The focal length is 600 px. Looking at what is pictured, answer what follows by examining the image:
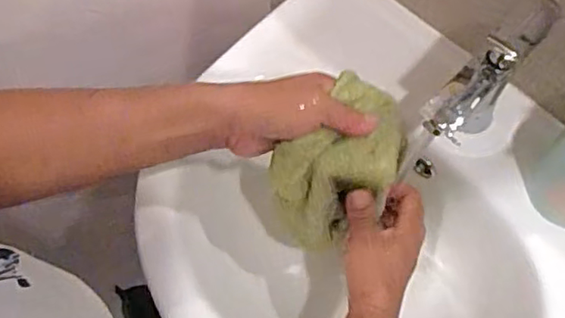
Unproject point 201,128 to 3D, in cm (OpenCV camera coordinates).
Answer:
(-5.5, -2.1, 40.9)

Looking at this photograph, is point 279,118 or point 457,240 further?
point 457,240

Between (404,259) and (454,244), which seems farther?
(454,244)

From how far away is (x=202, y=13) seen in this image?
2.224 feet

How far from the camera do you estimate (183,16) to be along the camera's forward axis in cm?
65.7

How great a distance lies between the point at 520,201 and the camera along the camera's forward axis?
1.772 feet

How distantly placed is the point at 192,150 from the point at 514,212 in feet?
0.979

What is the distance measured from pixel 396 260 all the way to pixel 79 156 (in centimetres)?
25.8

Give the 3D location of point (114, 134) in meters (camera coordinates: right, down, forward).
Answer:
(-0.113, -0.017, 0.406)

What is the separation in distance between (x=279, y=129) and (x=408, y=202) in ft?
0.516

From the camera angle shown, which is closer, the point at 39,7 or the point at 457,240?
the point at 39,7

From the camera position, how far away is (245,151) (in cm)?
42.9

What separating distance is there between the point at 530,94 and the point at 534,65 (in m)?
0.034

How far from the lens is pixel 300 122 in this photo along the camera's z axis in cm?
41.0

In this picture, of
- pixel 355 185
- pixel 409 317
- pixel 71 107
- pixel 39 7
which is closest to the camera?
pixel 71 107

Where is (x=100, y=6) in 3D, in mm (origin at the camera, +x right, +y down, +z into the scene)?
(-172, -144, 569)

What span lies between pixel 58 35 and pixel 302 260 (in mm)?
333

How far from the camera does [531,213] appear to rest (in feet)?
1.757

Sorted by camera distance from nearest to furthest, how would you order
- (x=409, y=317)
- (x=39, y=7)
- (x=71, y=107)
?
(x=71, y=107) < (x=39, y=7) < (x=409, y=317)

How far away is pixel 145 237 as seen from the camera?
0.530m

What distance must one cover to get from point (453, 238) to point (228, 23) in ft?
1.168

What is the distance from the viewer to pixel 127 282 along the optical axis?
772 mm

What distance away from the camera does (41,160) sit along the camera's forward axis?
1.329 feet
